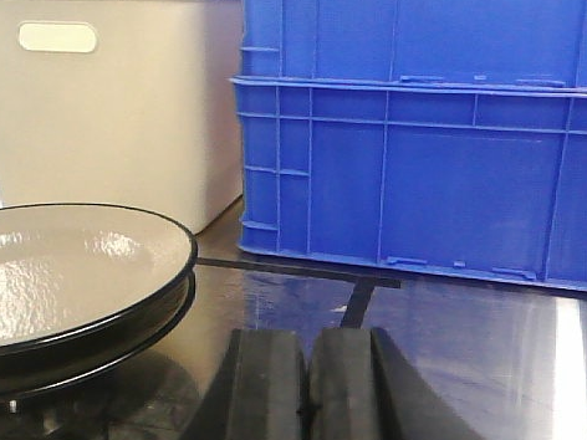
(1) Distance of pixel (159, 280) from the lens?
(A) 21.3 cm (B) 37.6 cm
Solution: B
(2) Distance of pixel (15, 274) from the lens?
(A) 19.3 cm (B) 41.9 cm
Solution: B
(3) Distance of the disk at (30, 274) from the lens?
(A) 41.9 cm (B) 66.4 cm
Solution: A
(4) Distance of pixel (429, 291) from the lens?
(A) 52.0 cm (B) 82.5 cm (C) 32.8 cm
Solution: A
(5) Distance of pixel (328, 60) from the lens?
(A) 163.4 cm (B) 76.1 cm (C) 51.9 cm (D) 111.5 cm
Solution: C
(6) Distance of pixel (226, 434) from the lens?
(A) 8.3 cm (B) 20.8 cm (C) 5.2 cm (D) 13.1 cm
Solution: A
